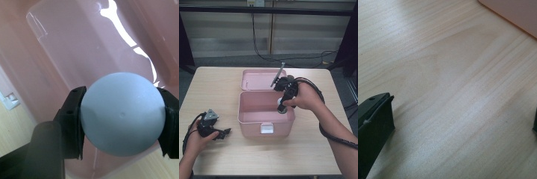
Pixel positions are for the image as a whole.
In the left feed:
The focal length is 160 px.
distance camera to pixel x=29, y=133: 26.6 centimeters
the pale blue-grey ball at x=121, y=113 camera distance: 7.8 centimeters
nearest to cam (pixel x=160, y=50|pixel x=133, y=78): Pixel x=133, y=78
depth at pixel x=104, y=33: 23.6 centimeters
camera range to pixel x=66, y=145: 7.8 centimeters
